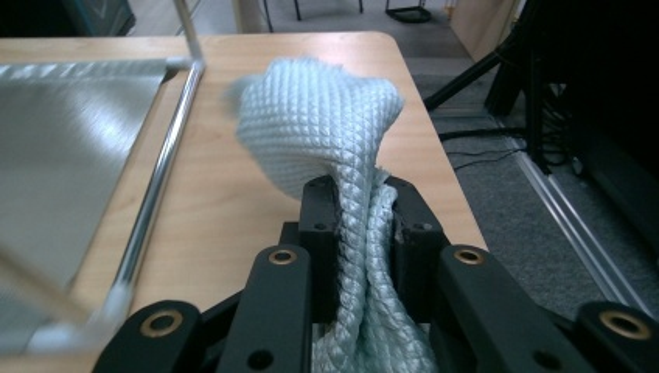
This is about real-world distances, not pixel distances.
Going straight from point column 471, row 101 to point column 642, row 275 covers 85.2 centimeters.
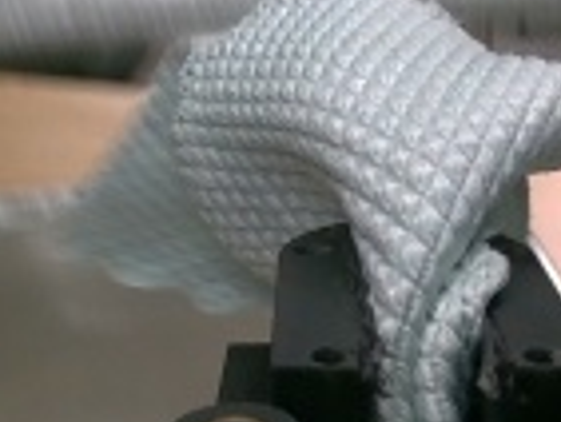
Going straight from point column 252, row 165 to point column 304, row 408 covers 5.2 centimeters.
